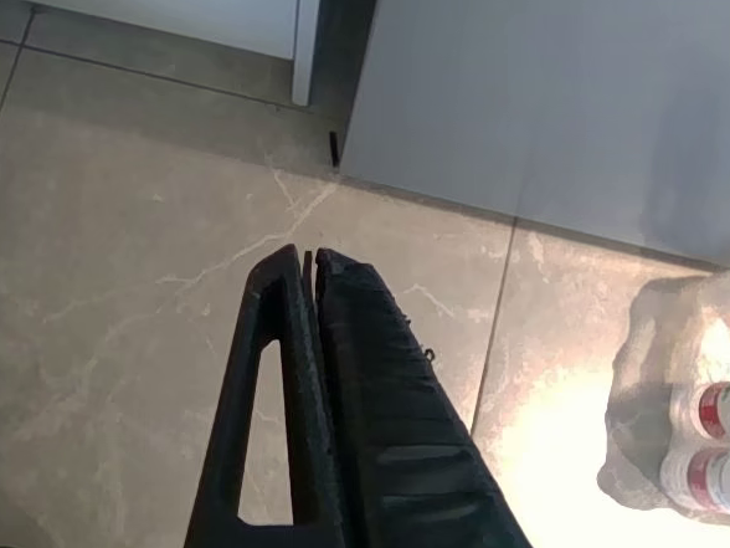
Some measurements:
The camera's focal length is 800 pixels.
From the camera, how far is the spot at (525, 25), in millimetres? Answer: Somewhere near 520 millimetres.
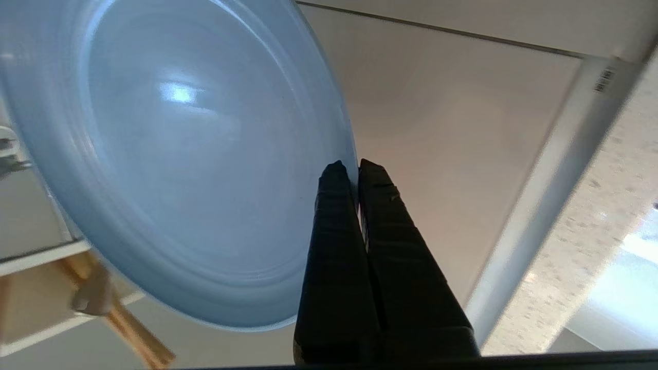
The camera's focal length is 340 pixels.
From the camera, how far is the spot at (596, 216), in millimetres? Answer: Somewhere near 199 millimetres.
